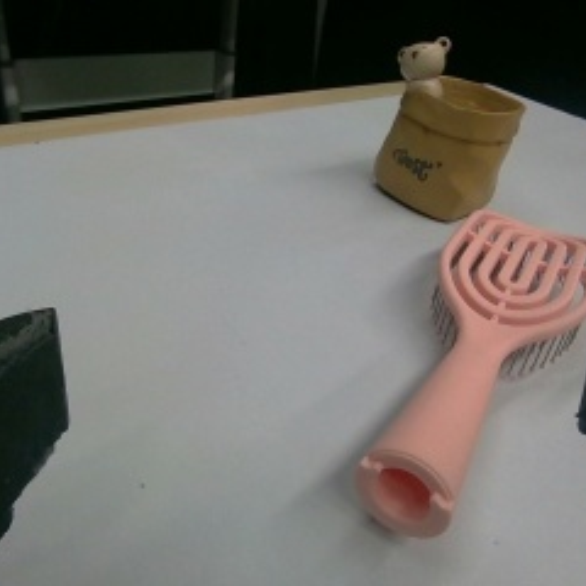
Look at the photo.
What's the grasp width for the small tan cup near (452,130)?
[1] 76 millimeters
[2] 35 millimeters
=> 1
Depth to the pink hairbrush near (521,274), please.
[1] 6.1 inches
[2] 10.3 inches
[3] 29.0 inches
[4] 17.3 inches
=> 2
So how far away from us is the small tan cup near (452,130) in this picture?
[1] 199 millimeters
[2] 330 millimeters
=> 2
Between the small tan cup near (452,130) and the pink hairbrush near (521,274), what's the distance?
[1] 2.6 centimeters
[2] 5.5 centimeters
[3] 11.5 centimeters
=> 3
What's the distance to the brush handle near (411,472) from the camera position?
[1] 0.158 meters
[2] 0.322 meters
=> 1
